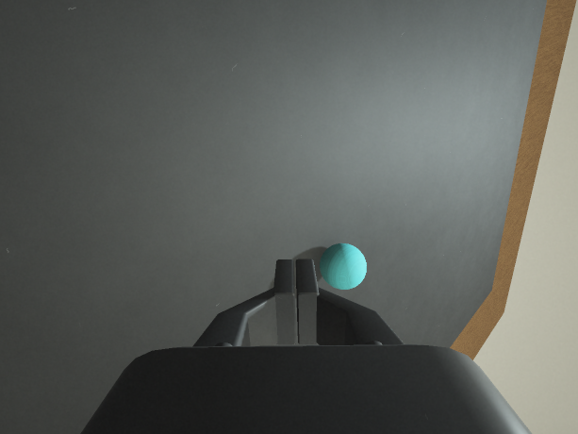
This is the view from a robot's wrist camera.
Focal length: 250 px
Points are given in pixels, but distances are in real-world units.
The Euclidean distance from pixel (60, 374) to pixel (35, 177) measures 146 mm.
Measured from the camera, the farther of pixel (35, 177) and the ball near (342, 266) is the ball near (342, 266).
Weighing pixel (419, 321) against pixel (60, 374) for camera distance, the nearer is pixel (60, 374).
